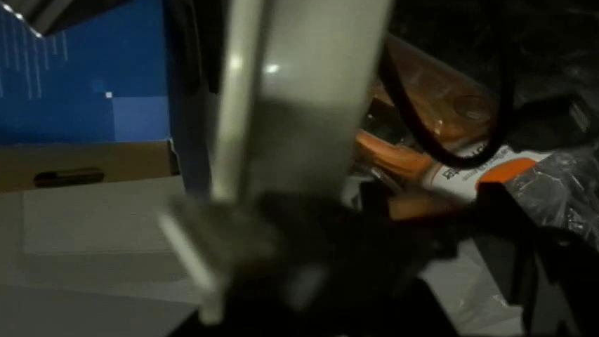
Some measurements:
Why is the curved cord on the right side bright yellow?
The curved cord isn't yellow; it is black.

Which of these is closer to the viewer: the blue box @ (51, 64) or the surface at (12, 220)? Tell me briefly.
The blue box @ (51, 64).

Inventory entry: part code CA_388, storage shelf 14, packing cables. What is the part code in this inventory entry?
The part code is CA_388.

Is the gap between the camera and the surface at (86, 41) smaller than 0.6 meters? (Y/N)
Y

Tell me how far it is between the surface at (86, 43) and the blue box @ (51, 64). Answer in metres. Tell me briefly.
Looks like 0.019 meters.

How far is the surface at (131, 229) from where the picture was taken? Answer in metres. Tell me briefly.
Roughly 0.328 meters.

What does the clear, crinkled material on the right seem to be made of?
Clear plastic

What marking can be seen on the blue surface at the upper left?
It has thin, pale vertical lines printed on it.

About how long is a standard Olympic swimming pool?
50 metres

